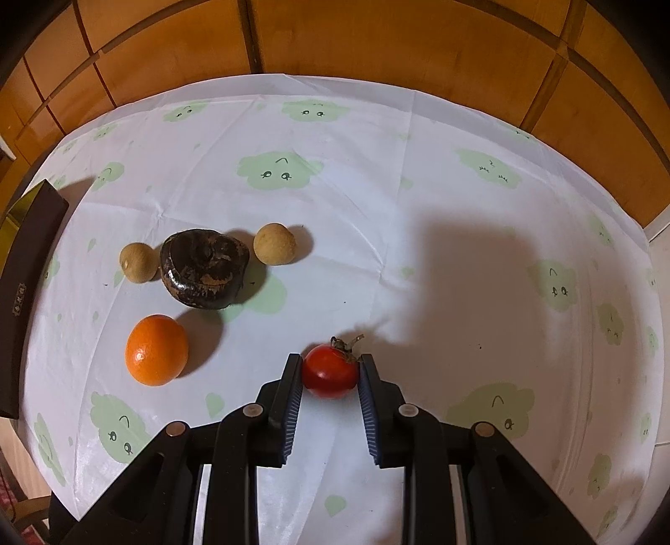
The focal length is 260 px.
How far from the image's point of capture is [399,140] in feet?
0.624

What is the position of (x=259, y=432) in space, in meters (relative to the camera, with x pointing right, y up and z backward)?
(-0.023, -0.046, -0.073)

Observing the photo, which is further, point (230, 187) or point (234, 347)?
point (230, 187)

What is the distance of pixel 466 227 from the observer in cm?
16.0

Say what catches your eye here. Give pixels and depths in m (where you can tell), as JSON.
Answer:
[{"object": "small tomato", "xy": [330, 370], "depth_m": 0.109}, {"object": "wall panels", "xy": [377, 42]}, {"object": "dark brown glossy fruit", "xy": [204, 267], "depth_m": 0.118}, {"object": "cloth", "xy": [377, 201], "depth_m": 0.165}]

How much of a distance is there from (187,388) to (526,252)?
9.74 inches

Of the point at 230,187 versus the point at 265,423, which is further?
the point at 230,187

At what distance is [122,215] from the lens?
161 millimetres

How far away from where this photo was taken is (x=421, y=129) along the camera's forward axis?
0.651 ft

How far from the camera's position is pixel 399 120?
202 mm

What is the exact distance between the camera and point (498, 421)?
0.114 meters

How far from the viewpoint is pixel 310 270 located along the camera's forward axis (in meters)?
0.146

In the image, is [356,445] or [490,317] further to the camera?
[490,317]

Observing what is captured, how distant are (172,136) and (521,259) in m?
0.345

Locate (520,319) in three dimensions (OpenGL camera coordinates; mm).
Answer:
(126, -18, -136)

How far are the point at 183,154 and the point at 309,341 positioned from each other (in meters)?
0.205

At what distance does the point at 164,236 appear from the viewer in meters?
0.154

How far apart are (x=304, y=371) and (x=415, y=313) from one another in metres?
0.069
